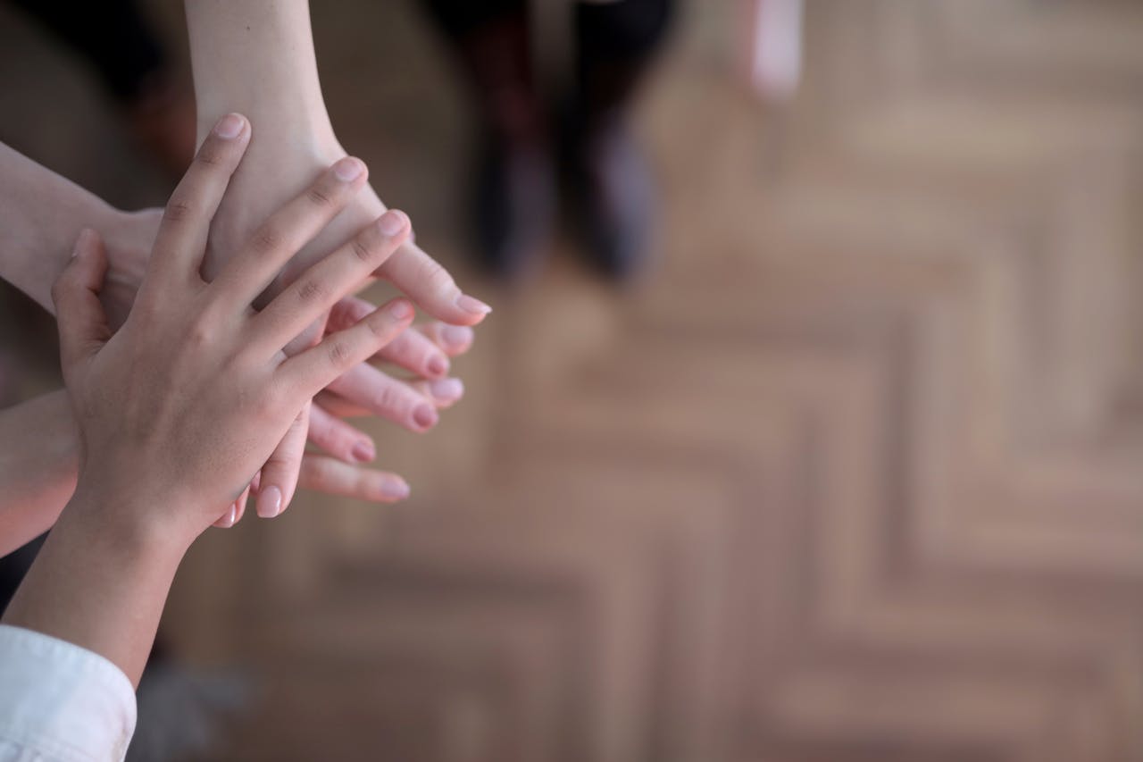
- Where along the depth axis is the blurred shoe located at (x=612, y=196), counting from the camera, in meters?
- From the lens, the blurred shoe located at (x=612, y=196) is about 1.643 m away.
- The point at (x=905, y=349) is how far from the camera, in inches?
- The estimated depth of the point at (x=905, y=349) from the camera is 64.7 in.
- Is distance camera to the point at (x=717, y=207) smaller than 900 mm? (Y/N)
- N
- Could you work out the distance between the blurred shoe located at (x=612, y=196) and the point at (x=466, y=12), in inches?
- From the blurred shoe located at (x=612, y=196) to the point at (x=466, y=12) it is 13.5 in.
